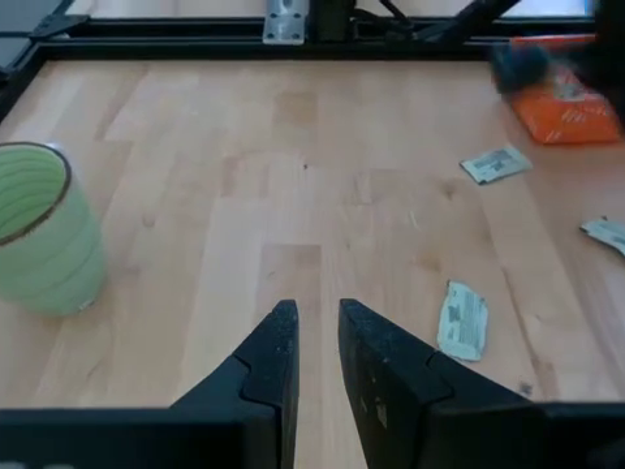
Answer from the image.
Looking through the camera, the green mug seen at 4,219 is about 28.9 cm away.
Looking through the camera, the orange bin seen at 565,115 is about 37.9 cm away.
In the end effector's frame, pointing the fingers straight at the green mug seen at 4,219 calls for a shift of 19.8 cm left and 3.1 cm down.
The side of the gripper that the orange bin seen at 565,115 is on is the right.
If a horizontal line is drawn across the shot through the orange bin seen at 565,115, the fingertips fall below it.
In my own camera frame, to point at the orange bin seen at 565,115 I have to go up.
